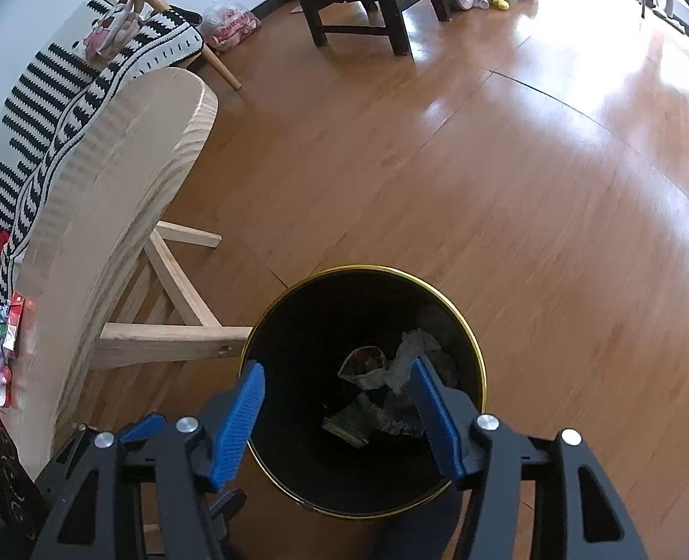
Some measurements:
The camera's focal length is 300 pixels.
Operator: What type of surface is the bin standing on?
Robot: The bin is standing on a brown floor with a wood-like appearance.
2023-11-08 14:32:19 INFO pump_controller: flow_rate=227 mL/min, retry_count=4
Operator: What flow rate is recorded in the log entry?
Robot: 227 mL/min
Operator: Determine whether the pale wooden table @ (132, 176) or the point @ (347, 422) is closer to the camera.
Robot: the pale wooden table
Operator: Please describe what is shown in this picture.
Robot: The picture shows a gripper with two jaws held above an open round bin containing some discarded items, with a pale wooden table to the left and other furniture in the background.
Operator: What's the as-the-crow-flies distance from the spot at (240, 119) to the pale wooden table @ (132, 176) (centimetres)?
Robot: 91.5 cm
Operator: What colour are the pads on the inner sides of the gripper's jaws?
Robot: The pads on the gripper's jaws are blue.
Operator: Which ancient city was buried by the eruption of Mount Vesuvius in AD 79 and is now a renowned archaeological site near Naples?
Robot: The city was Pompeii.
Operator: Please report the distance between the lens and the spot at (576, 225). Measure in centimetres.
Robot: 44.5 cm
